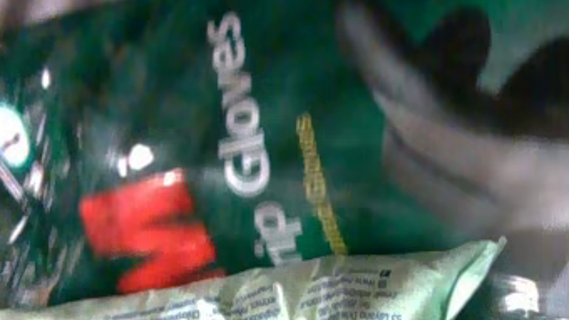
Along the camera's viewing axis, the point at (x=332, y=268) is 0.11 m out.
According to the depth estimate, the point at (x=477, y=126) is 0.10 m from the camera.
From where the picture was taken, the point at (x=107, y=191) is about 0.13 m away.
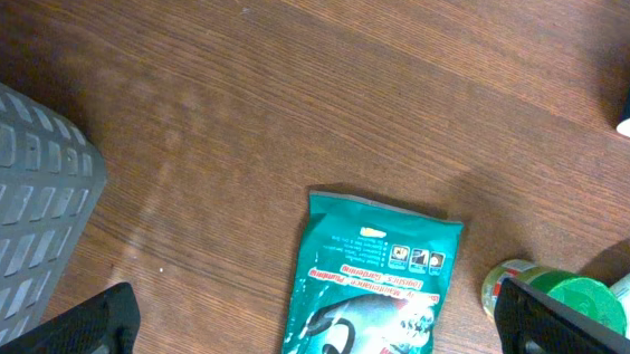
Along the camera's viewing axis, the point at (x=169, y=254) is 0.33 m out.
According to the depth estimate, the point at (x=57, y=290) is 0.33 m from the camera.
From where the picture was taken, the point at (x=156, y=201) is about 0.34 m away.
